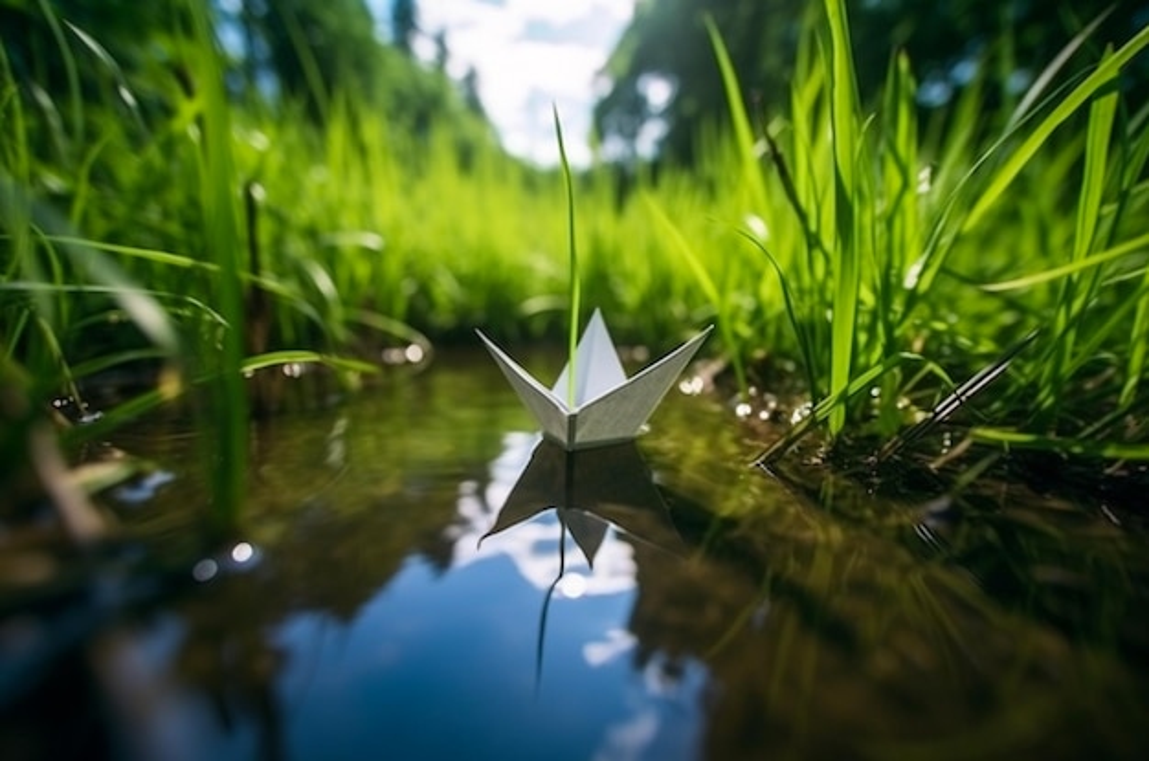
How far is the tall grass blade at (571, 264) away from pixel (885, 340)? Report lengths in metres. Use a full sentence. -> The distance from the tall grass blade at (571, 264) to pixel (885, 340) is 0.219 m.
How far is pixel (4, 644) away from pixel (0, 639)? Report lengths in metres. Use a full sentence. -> The distance from pixel (4, 644) to pixel (0, 639) is 0.002 m.
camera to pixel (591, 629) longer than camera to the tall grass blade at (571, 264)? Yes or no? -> no
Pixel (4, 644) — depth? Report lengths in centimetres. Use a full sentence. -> In camera coordinates, pixel (4, 644) has a depth of 23.4 cm.
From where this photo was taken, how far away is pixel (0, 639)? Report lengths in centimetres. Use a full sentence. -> Pixel (0, 639) appears at a camera distance of 23.3 cm.
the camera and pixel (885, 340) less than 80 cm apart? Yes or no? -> yes
